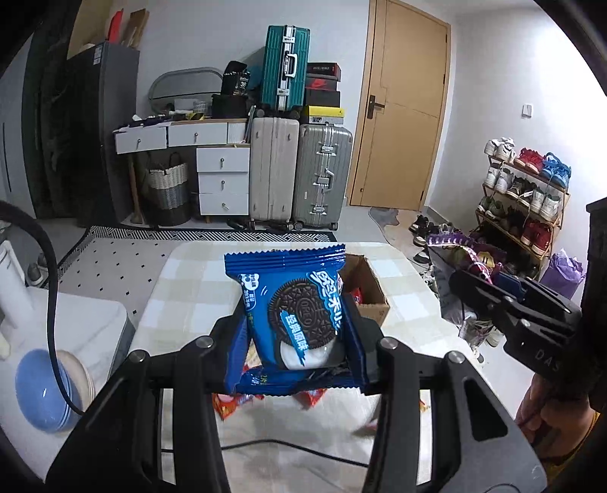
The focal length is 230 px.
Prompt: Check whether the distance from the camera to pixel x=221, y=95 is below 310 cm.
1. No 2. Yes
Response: 2

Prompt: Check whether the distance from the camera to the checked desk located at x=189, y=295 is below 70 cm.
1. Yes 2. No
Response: 1

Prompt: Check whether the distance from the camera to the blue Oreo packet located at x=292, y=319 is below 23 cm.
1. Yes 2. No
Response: 1

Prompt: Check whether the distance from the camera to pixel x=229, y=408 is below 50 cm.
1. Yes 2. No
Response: 1

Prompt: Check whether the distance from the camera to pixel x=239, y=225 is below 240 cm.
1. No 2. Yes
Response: 2

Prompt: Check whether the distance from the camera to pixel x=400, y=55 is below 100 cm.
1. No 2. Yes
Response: 1

